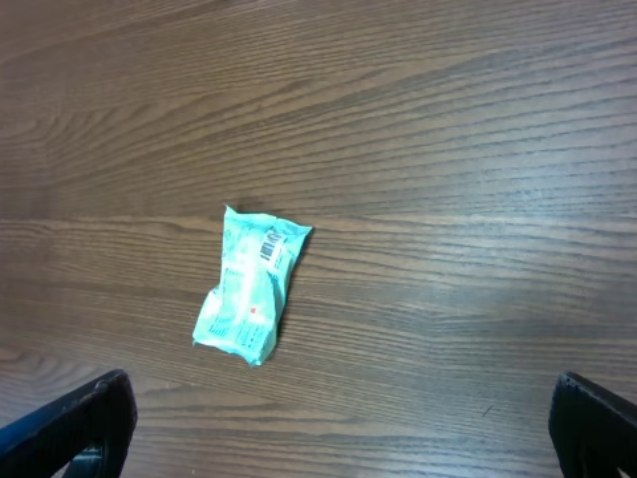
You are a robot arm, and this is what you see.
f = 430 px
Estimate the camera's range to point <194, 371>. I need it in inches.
about 16.6 in
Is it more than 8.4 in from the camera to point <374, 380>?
yes
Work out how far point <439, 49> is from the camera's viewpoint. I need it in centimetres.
about 32.7 cm
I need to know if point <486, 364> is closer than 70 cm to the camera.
yes
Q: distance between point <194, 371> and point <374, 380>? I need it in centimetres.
about 18.3 cm
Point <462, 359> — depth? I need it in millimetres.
about 313 mm
